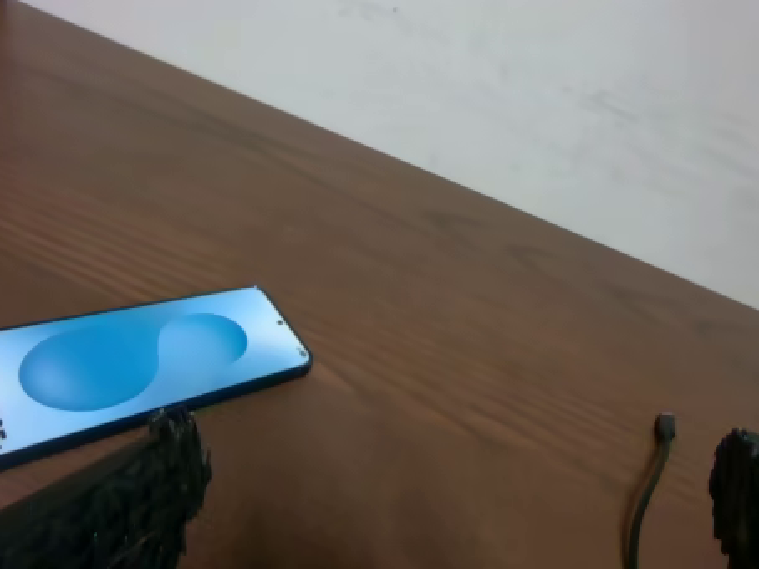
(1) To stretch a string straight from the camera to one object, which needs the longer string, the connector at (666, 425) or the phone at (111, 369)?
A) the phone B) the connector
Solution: B
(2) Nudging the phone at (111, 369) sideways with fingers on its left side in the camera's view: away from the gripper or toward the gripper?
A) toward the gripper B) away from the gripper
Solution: A
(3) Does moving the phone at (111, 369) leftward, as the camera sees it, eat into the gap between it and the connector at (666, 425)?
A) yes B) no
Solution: B
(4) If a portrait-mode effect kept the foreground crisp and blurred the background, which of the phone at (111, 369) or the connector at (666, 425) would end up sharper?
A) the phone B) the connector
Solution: A
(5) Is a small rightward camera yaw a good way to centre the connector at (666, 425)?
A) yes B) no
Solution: A
